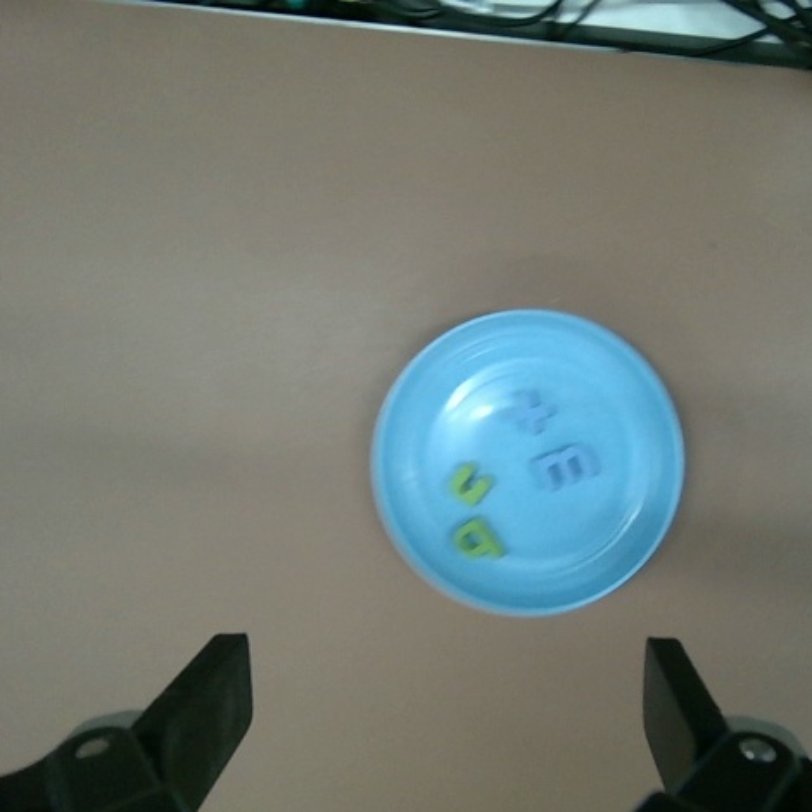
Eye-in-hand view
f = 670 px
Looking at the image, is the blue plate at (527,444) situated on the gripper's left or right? Right.
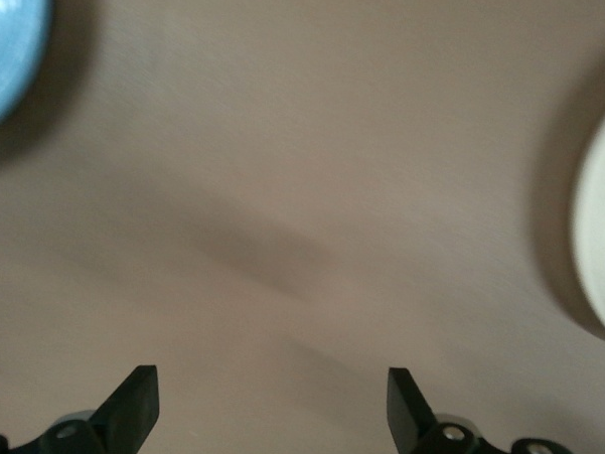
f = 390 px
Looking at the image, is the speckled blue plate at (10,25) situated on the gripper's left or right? Left.
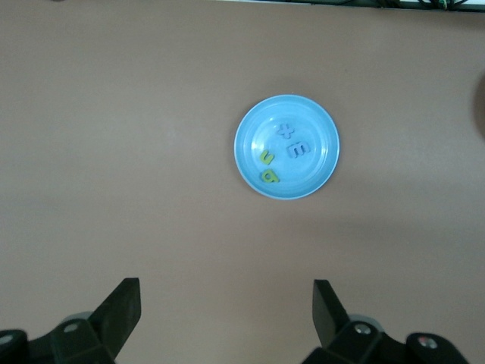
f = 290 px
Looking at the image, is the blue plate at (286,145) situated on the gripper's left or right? Right.
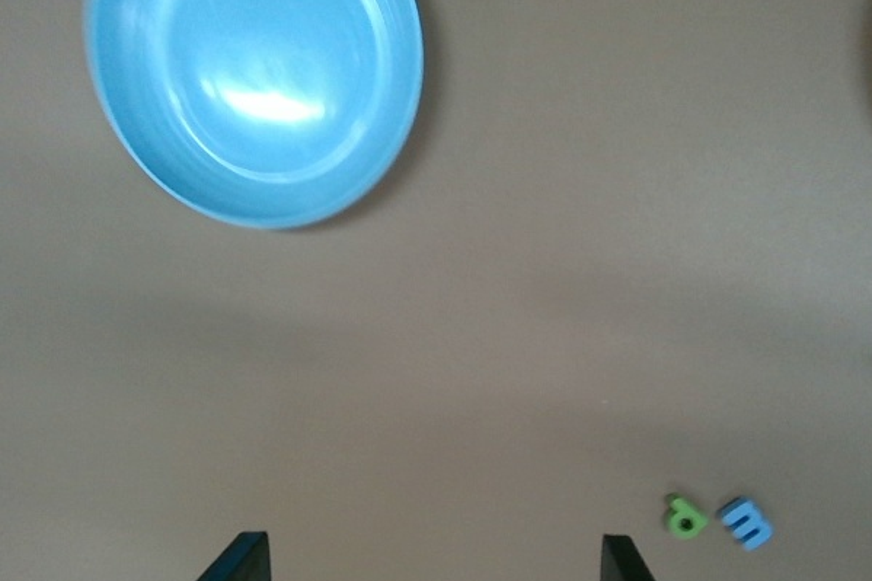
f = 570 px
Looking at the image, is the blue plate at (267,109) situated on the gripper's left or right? Left.
